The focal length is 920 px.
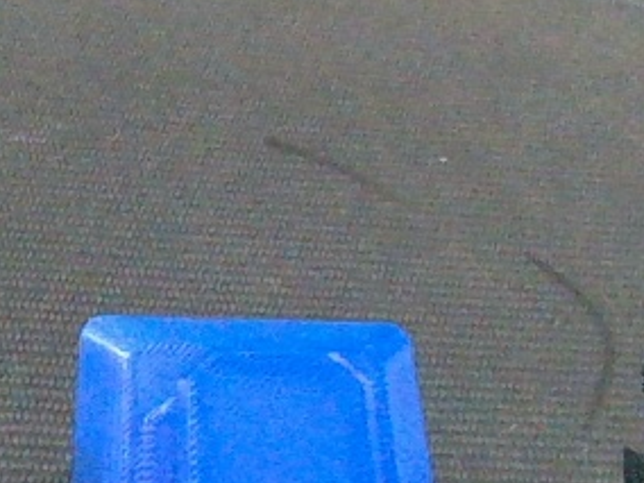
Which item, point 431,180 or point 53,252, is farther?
point 431,180

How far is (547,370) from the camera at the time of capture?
0.710 feet

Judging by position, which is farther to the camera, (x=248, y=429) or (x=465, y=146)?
(x=465, y=146)

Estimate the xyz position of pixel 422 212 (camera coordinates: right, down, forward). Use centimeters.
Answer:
(2.4, -0.8, 23.4)

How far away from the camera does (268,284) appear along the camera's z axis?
0.213 metres

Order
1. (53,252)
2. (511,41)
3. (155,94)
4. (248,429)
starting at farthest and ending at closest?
(511,41) → (155,94) → (53,252) → (248,429)

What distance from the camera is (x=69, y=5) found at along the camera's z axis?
25.0 centimetres

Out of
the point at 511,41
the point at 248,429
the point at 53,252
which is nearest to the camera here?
the point at 248,429

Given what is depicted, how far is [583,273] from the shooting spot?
23.4 cm

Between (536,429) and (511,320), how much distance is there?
0.085 feet

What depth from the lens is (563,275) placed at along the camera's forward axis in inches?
9.13

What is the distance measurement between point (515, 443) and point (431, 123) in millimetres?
88

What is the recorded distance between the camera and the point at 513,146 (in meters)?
0.254

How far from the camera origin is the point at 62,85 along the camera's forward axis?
0.233 metres

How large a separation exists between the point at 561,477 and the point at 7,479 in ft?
0.369

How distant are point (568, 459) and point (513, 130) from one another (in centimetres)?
9.1

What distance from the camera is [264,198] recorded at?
0.226 meters

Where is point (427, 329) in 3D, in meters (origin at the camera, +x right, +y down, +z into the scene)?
(0.023, 0.020, 0.215)

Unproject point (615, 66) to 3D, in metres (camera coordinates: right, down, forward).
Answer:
(0.086, -0.052, 0.281)

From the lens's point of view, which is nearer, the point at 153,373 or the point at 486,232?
the point at 153,373

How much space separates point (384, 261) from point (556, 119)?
0.246 ft

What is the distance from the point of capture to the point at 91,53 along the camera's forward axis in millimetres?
241
